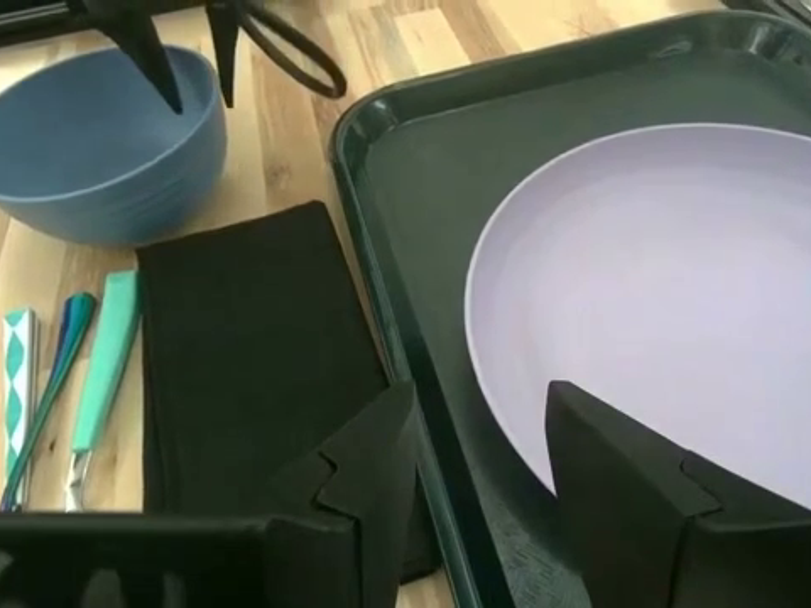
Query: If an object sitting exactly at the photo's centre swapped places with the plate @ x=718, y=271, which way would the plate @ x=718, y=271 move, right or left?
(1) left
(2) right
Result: 1
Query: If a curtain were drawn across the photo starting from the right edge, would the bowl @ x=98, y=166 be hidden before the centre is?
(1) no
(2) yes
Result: 1
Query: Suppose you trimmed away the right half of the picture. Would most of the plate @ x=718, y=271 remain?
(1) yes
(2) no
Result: 2
